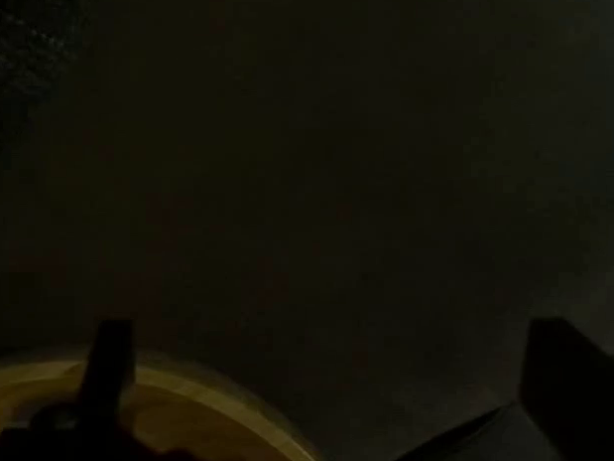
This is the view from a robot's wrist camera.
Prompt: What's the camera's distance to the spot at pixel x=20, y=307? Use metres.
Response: Estimated at 0.353 m.

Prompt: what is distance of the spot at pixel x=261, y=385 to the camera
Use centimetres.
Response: Somewhere near 41.9 cm.

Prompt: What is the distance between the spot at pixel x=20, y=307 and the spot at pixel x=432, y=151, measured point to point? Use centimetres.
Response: The distance is about 24.3 cm.

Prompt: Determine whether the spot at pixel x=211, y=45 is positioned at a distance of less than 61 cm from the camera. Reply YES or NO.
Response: YES

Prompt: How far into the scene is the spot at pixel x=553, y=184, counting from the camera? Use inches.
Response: 18.4 in.

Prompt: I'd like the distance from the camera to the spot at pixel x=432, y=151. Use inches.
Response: About 16.9 in.

